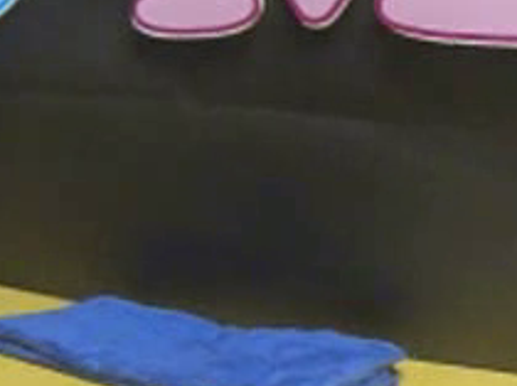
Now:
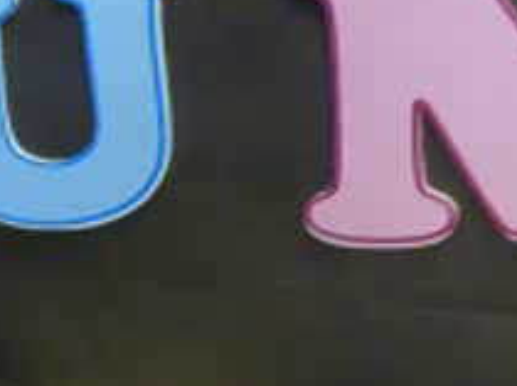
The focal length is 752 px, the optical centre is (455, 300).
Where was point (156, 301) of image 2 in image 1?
[2, 109]
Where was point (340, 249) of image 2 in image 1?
[159, 43]
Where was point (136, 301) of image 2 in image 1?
out of view
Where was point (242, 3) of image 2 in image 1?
out of view
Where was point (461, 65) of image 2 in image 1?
out of view
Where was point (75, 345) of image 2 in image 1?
out of view
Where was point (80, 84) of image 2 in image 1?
out of view
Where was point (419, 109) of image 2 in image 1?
out of view
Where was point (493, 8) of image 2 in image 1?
out of view
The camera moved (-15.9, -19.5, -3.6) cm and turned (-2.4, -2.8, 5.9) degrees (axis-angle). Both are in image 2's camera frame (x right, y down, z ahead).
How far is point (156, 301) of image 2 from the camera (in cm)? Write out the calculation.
In image 1: (2, 109)
Lens distortion: too large to triangulate
Depth ≈ 65.4 cm
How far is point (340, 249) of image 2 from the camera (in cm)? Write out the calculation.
In image 1: (159, 43)
Lens distortion: too large to triangulate
Depth ≈ 59.5 cm
